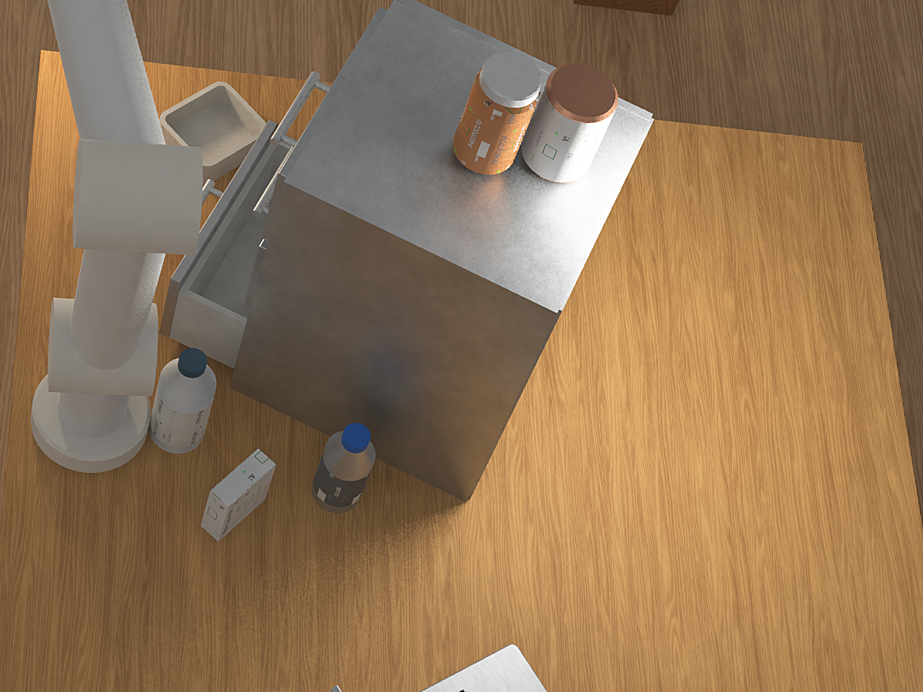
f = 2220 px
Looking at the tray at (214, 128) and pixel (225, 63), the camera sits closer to the tray at (214, 128).
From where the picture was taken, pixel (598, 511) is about 2.6 m away.
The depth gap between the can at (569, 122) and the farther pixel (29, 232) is 0.4 m.
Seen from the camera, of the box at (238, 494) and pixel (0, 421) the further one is pixel (0, 421).
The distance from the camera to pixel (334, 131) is 2.2 m.
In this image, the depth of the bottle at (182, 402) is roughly 2.4 m.
